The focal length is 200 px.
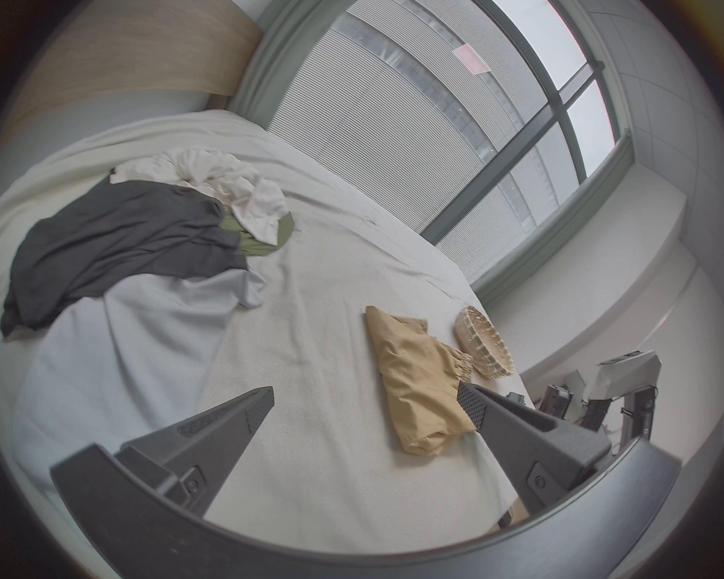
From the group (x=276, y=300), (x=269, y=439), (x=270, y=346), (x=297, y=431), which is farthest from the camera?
(x=276, y=300)

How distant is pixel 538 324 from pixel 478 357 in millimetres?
1604

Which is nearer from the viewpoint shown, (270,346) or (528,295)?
(270,346)

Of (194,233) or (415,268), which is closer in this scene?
(194,233)

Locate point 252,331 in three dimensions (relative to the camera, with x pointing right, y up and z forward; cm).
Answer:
(-13.4, -5.1, 21.8)

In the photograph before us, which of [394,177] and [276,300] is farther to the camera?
[394,177]

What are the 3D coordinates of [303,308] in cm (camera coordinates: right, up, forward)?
(-8.9, -2.9, 29.3)

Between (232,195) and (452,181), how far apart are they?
1.455 m

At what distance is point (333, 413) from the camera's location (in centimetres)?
21.6

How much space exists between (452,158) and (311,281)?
1394 mm

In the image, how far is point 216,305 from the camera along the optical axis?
0.185 metres

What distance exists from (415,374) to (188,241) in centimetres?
35.6

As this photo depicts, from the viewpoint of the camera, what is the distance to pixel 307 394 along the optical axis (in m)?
0.212

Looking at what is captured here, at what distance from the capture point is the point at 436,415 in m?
0.247

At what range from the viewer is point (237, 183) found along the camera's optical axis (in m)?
0.282

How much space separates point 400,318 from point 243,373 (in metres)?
0.327

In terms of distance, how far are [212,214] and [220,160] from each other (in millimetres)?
142

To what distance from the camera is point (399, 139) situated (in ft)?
3.383

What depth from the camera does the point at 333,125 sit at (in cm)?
92.9

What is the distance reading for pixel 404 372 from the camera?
0.912 ft

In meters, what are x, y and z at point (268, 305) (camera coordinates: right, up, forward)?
(-0.129, -0.021, 0.257)

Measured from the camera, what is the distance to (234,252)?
228 mm

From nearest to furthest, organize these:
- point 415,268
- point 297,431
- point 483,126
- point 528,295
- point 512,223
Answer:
point 297,431 → point 415,268 → point 483,126 → point 512,223 → point 528,295
